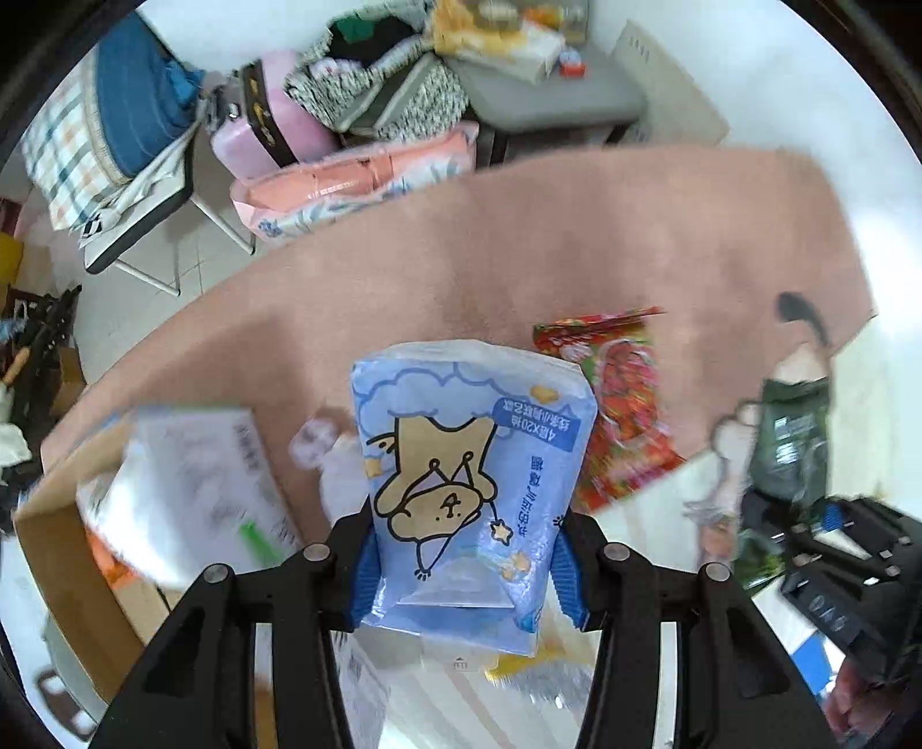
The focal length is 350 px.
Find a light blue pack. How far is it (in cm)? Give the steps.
Position in the image: (475, 435)
Opposite edges: (365, 471), (565, 510)
Span in the image = sqrt((565 - 365)^2 + (510 - 471)^2) = 204 px
Physical span ≈ 5.4 cm
Depth = focal length * physical span / span in the image = 350 * 5.4 / 204 = 9.3 cm
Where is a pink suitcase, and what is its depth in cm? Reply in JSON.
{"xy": [260, 133], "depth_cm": 45.6}
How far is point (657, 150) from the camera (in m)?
0.206
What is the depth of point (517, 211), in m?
0.204
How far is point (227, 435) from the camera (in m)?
0.166
